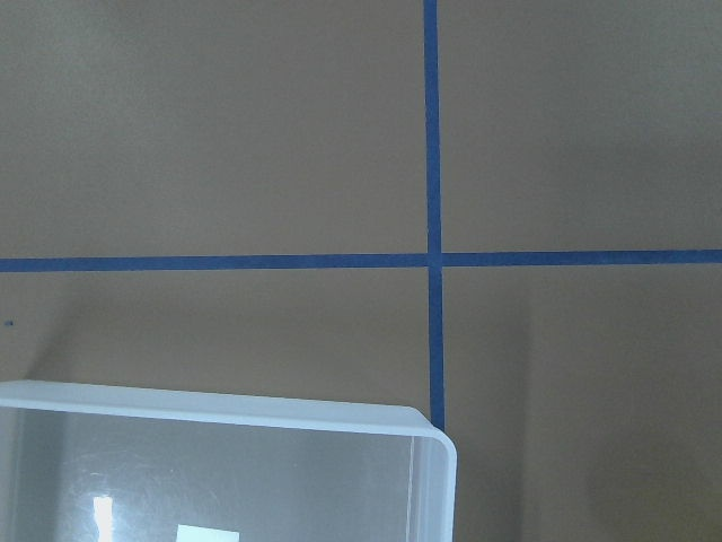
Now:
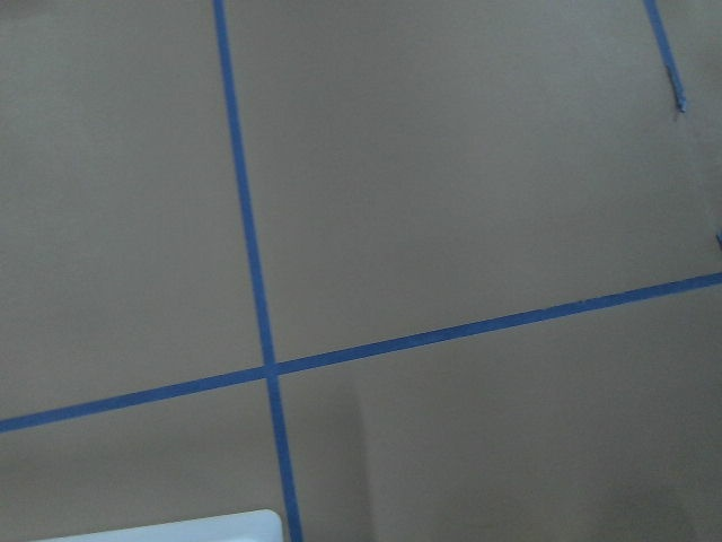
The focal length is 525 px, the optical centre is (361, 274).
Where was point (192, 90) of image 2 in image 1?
out of view
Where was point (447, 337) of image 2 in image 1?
[649, 257]
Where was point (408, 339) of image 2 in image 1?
[602, 251]
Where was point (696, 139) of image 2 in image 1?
out of view
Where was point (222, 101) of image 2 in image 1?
out of view
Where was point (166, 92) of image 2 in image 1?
out of view
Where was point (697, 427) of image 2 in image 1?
out of view
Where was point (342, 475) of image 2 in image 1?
[498, 388]
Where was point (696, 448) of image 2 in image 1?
out of view
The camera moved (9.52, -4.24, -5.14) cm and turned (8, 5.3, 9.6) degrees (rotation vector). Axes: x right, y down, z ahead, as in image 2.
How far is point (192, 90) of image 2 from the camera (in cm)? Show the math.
Match in image 1: out of view, so can't triangulate
Depth by eye ≈ 47.7 cm
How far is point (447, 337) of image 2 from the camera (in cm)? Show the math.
Match in image 1: (649, 257)
Lens distortion: small
Corrected for the turn = (649, 257) rotated by (-8, -5.3, -9.6) degrees = (588, 287)
Shift in x = 588 - 447 = 141 px
Pixels from centre = 588 - 361 = 227 px
Depth = (focal length · move right - pixels from centre · move ahead) / shift = (525 · 9.52 - 227 · (-5.14)) / 141 = (4998 - (-1166.78)) / 141 = 6164.78 / 141 = 43.7 cm
